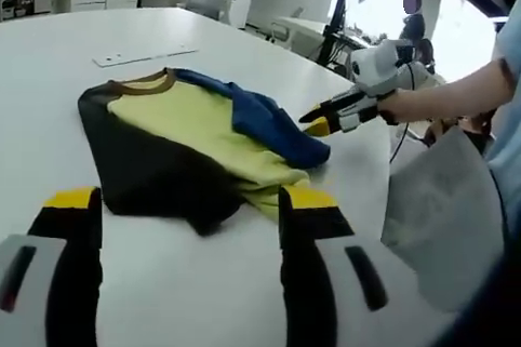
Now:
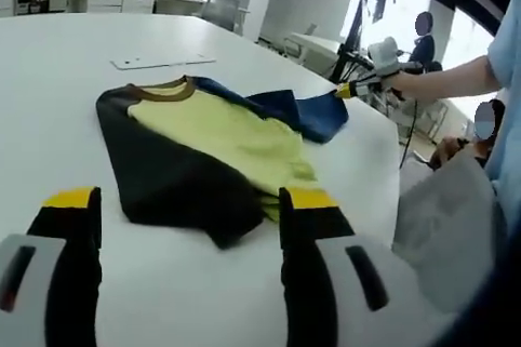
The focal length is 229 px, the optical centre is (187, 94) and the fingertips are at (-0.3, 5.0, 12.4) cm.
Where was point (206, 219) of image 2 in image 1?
[186, 208]
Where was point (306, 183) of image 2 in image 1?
[287, 169]
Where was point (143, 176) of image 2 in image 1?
[124, 170]
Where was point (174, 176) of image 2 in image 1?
[154, 168]
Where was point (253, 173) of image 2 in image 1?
[231, 161]
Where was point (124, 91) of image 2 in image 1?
[105, 88]
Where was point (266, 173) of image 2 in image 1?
[245, 160]
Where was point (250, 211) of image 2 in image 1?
[228, 198]
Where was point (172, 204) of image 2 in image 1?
[153, 195]
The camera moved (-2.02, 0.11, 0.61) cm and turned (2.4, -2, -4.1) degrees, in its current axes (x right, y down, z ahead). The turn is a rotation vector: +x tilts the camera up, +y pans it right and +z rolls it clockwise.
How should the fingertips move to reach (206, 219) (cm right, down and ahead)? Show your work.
Same point in image 1: (186, 208)
Lens distortion: too large to triangulate
Depth by eye ≈ 18.5 cm
Right of the camera ≈ 1.7 cm
Down from the camera ≈ 11.4 cm
Offset = (right, down, depth) - fingertips = (1.7, 11.4, 18.5) - (-0.3, 5.0, 12.4) = (2.0, 6.4, 6.1) cm
If I closed now, would that point be between the fingertips? no
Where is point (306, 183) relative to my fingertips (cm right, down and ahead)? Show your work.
Same point in image 1: (287, 169)
Lens distortion: too large to triangulate
Depth by eye ≈ 24.1 cm
Right of the camera ≈ 14.8 cm
Down from the camera ≈ 11.0 cm
Offset = (right, down, depth) - fingertips = (14.8, 11.0, 24.1) - (-0.3, 5.0, 12.4) = (15.1, 6.0, 11.7) cm
If I closed now, would that point be between the fingertips? no
